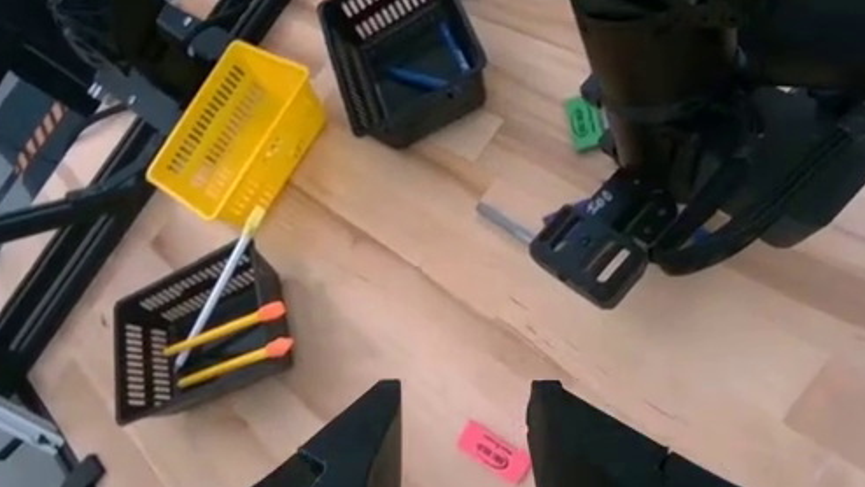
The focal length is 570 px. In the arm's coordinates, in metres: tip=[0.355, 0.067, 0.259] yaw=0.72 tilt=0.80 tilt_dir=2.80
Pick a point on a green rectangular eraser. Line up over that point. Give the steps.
Green rectangular eraser: at (583, 114)
Spot straight below the gripper: (639, 463)
Gap right in the picture ≈ -0.010 m
Gap up in the picture ≈ 0.246 m
Picture right, in the arm's axes = (cos(yaw), sin(yaw)) = (cos(0.72), sin(0.72)) = (0.752, 0.659)
Picture up, in the arm's axes = (-sin(yaw), cos(yaw)) = (-0.659, 0.752)
Move = gap right × picture right + gap up × picture up = -0.010 × (0.752, 0.659) + 0.246 × (-0.659, 0.752) = (-0.170, 0.178) m
Target = tip + move = (0.355, 0.067) + (-0.170, 0.178) = (0.185, 0.245) m
Distance to move = √((-0.170)² + 0.178²) = 0.246 m
Already lined up (within 0.02 m)? 0.246 ≥ 0.02, so no
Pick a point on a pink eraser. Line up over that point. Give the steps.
Pink eraser: at (505, 459)
Spot straight below the gripper: (639, 463)
Gap right in the picture ≈ -0.081 m
Gap up in the picture ≈ 0.003 m
Picture right, in the arm's axes = (cos(yaw), sin(yaw)) = (cos(0.72), sin(0.72)) = (0.752, 0.659)
Picture up, in the arm's axes = (-sin(yaw), cos(yaw)) = (-0.659, 0.752)
Move = gap right × picture right + gap up × picture up = -0.081 × (0.752, 0.659) + 0.003 × (-0.659, 0.752) = (-0.063, -0.051) m
Target = tip + move = (0.355, 0.067) + (-0.063, -0.051) = (0.292, 0.016) m
Distance to move = √((-0.063)² + (-0.051)²) = 0.081 m
Already lined up (within 0.02 m)? 0.081 ≥ 0.02, so no
